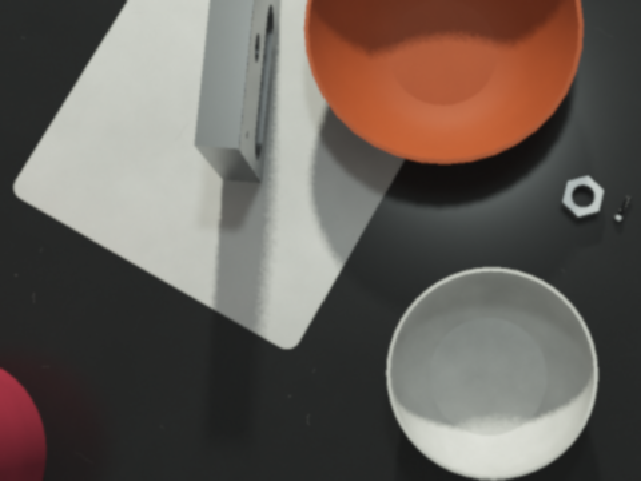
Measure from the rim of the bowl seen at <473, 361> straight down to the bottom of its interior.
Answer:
0.058 metres
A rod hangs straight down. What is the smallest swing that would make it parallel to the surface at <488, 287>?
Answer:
26 degrees
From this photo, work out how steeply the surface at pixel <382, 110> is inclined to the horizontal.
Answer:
42 degrees
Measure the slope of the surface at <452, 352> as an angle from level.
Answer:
0 degrees
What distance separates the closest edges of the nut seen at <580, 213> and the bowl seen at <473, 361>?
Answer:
0.065 metres
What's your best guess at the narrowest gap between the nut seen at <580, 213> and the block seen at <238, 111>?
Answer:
0.211 metres
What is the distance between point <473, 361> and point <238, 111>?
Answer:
0.237 metres
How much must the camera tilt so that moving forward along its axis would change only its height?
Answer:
10 degrees
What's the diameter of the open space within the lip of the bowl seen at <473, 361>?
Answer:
0.132 metres
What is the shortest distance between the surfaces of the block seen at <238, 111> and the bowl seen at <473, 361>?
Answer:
0.141 metres
